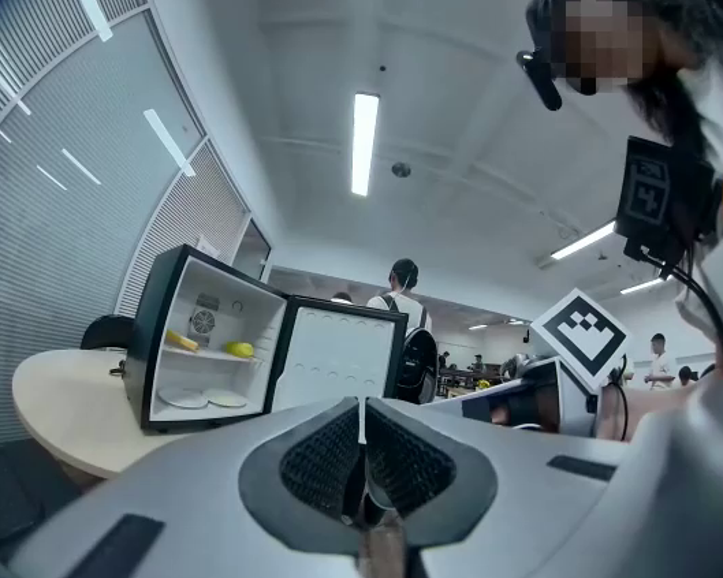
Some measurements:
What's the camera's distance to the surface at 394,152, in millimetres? 2593 millimetres
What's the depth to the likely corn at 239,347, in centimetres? 62.1 centimetres
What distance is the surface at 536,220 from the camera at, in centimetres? 292.4 centimetres
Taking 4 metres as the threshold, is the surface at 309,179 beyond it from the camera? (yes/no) no
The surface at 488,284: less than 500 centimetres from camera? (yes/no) yes
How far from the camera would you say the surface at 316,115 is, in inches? 83.8 inches
